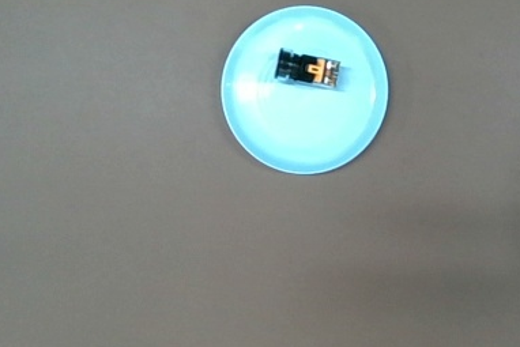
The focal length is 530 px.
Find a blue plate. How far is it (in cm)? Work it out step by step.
Location: (297, 127)
Edges: (304, 6), (304, 173)
Size in the image = 173 - 6 = 167 px
Actual size ≈ 18.6 cm
Depth = focal length * actual size / size in the image = 530 * 18.6 / 167 = 59.0 cm
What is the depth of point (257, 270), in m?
0.625
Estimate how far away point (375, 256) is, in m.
0.624
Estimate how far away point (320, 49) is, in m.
0.595
